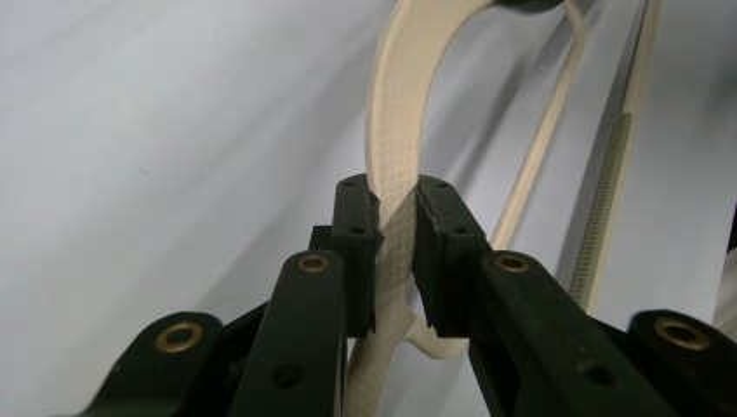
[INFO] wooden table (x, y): Wooden table not visible
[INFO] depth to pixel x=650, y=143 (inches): 8
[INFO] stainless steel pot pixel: Not found
